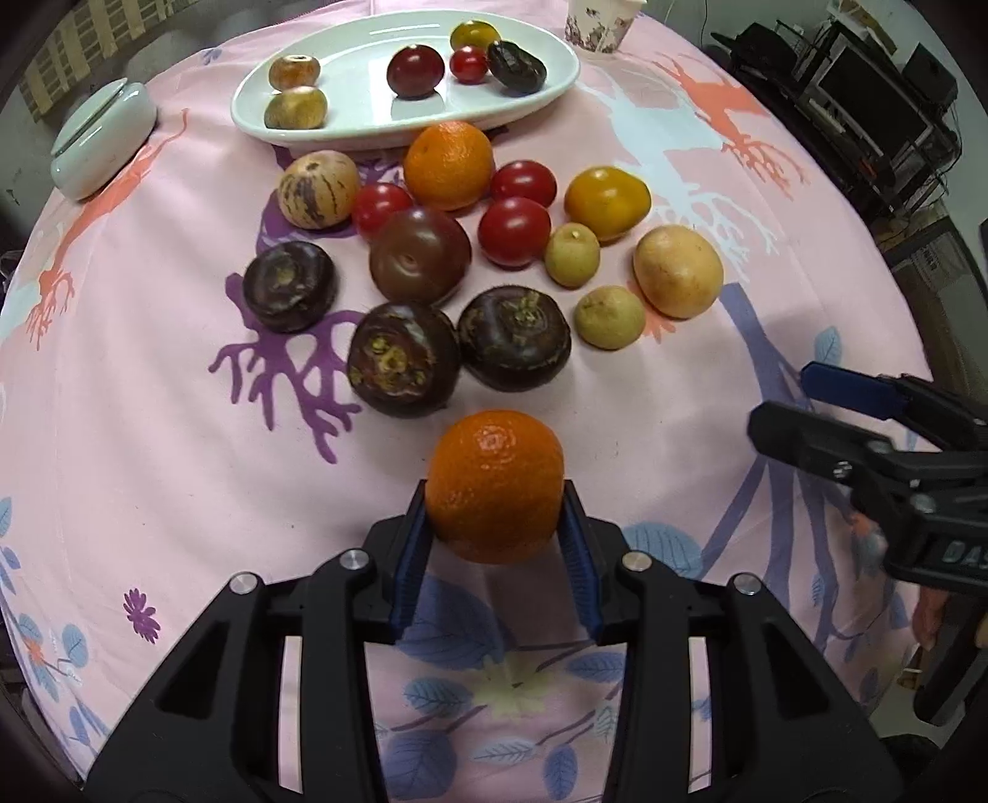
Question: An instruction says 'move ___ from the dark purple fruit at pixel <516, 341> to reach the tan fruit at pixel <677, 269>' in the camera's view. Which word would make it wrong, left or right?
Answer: left

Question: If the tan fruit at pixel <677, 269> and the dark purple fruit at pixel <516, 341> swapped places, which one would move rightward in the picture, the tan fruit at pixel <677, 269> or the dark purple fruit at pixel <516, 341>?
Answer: the dark purple fruit

